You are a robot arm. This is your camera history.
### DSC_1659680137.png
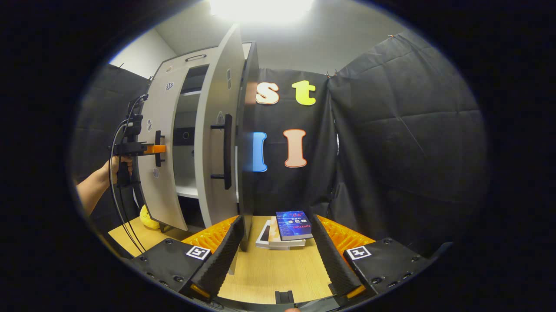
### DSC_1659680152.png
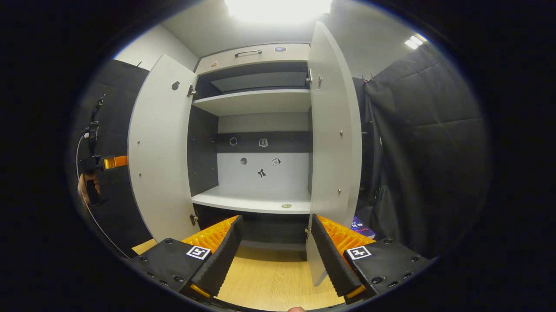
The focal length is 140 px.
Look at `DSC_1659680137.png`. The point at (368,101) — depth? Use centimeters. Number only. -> 60.9
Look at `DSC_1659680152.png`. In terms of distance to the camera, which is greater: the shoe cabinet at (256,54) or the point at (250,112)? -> point at (250,112)
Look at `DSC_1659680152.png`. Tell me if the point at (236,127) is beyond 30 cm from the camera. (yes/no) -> yes
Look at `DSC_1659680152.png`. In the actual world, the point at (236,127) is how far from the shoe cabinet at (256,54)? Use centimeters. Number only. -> 46.6
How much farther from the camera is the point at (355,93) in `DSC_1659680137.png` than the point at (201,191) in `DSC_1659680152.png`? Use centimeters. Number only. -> 12.9
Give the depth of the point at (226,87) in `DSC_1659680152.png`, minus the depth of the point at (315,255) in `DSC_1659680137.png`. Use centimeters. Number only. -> 15.9
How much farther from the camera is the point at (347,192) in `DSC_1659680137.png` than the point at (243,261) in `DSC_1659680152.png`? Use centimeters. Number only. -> 48.9
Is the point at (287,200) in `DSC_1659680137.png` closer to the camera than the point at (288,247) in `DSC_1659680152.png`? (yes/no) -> no
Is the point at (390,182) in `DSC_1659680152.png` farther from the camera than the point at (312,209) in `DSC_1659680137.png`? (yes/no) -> no
